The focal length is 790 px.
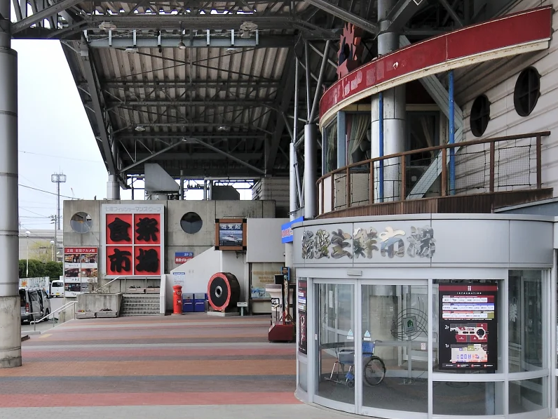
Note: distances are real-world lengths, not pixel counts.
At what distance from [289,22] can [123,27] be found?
539 centimetres

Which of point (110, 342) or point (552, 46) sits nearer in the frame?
point (552, 46)

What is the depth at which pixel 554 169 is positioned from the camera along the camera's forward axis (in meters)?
12.8

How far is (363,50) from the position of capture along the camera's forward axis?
21.1 metres

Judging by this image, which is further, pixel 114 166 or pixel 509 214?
pixel 114 166

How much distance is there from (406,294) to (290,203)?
24474mm

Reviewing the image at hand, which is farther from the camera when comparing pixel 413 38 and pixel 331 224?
pixel 413 38

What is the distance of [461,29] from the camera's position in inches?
577

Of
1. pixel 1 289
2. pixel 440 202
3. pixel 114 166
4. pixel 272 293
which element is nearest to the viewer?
pixel 440 202

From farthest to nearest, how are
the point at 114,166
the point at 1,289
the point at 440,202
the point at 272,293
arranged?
the point at 114,166 → the point at 272,293 → the point at 1,289 → the point at 440,202

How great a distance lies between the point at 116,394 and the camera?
13585mm

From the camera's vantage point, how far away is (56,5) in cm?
1700

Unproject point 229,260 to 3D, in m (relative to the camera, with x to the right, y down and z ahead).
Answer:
(-2.23, 2.20, 35.23)

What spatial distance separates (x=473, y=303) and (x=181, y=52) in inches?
928

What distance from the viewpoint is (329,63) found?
28844 mm

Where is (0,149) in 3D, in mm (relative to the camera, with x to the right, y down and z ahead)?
(-6192, -1304, 17018)

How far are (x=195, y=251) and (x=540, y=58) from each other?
26829mm

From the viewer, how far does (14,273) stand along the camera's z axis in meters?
17.3

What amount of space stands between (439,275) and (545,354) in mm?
1996

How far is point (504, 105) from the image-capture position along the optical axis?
15.1 m

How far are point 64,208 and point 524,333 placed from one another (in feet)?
101

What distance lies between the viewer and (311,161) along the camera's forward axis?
31075mm

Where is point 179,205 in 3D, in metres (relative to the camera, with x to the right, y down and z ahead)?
(-4.98, -0.21, 39.06)
